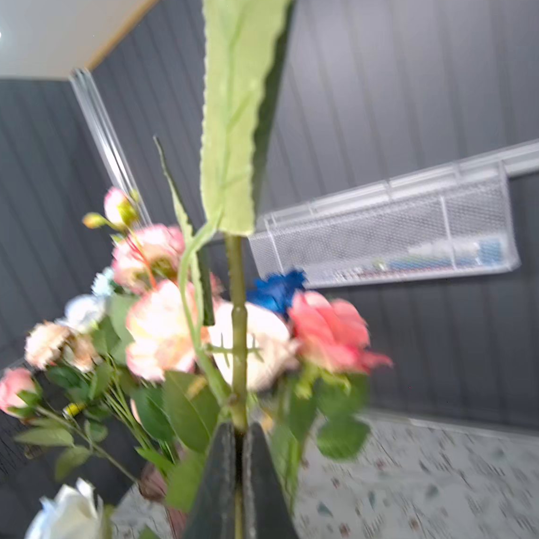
Q1. Tell me how wide the pale blue-white rose at 86,308 is.
A1. 56 mm.

Q2. How far from the pale blue-white rose at 86,308 is the peach rose at 158,241?
A2. 277 mm.

Q3. distance camera the pale blue-white rose at 86,308
A3. 485 mm.

Q4. From where this photo was taken, how far away is the peach rose at 158,241?
A4. 278 mm.

